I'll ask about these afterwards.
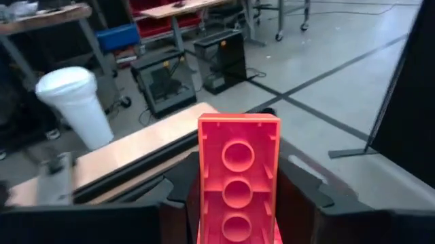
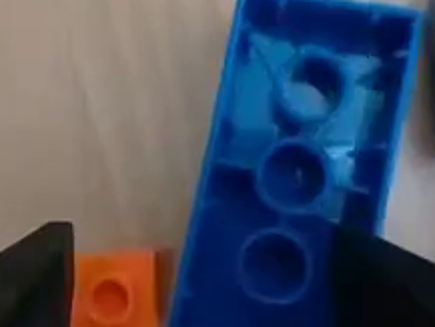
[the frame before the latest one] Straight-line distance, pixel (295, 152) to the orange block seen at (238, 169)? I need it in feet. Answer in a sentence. It's about 0.6 feet.
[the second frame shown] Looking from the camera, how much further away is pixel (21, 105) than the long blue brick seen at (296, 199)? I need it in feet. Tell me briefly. Approximately 0.1 feet.
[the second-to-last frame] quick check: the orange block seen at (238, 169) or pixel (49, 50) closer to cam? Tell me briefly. The orange block seen at (238, 169), I think.
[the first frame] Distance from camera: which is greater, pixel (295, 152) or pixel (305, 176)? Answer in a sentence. Pixel (295, 152), it's more distant.
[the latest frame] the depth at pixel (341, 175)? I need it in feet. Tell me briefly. Somewhere near 0.4 feet.
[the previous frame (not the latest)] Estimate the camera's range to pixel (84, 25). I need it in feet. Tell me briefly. About 6.2 feet.
